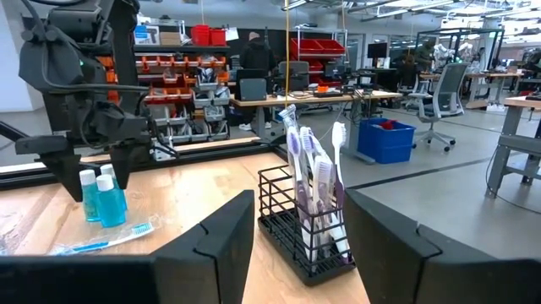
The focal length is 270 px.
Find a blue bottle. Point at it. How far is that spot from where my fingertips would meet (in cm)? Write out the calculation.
Where the fingertips would meet: pixel (298, 200), depth: about 10.9 cm
Blue bottle: pixel (112, 212), depth: about 45.1 cm
Forward = object depth - fingertip depth = 45.1 - 10.9 = 34.2 cm
Right of the fingertips: about -27.7 cm
Down from the fingertips: about 8.0 cm
Total distance = sqrt(forward^2 + right^2 + down^2) = sqrt(34.2^2 + (-27.7)^2 + 8.0^2) = 44.7 cm
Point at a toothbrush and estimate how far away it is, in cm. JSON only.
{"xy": [141, 229], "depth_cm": 44.3}
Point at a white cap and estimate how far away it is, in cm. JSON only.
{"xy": [104, 180], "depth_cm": 43.4}
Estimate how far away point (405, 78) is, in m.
4.609
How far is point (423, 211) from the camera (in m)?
1.997
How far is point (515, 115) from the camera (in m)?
2.058
